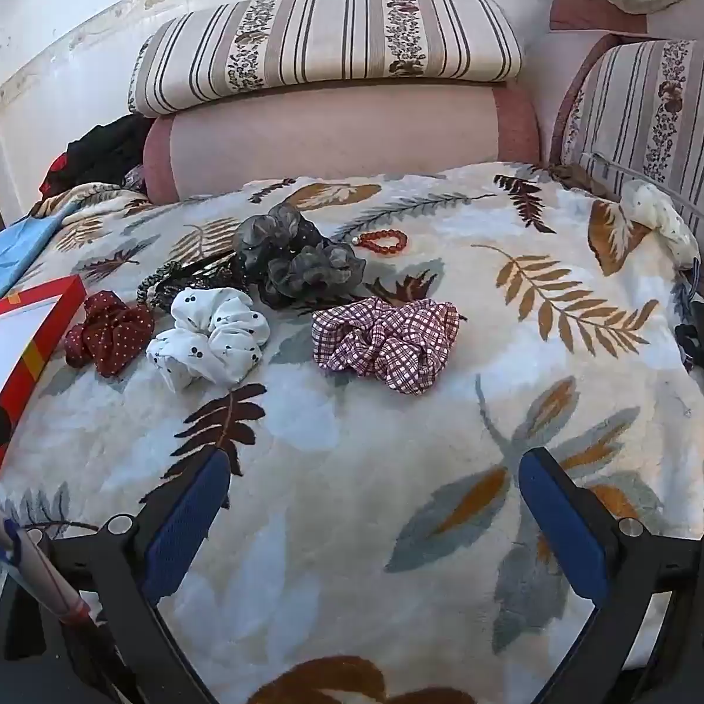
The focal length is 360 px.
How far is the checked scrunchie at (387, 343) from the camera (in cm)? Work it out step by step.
True span ≈ 8.7 cm
Opposite edges: (312, 324), (449, 353)
Span in pixels = sqrt((449 - 312)^2 + (353 - 324)^2) = 140 px
Depth = focal length * true span / span in pixels = 360 * 8.7 / 140 = 22.4 cm
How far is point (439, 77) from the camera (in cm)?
50.0
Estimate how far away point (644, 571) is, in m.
0.047
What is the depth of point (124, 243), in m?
0.429
